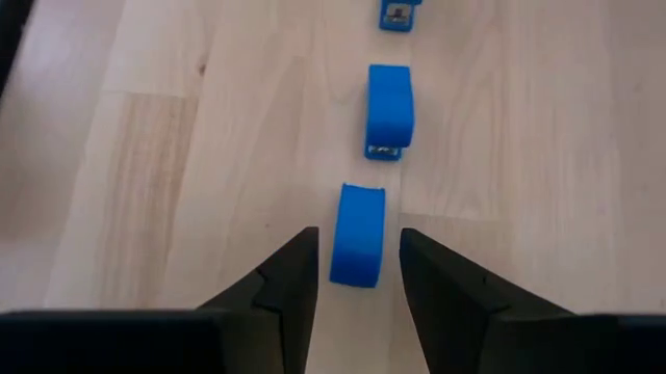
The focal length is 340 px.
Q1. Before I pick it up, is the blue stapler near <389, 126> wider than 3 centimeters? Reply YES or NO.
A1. NO

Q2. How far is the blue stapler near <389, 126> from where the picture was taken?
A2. Roughly 12.7 centimeters

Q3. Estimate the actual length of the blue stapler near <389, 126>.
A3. Roughly 3.9 centimeters

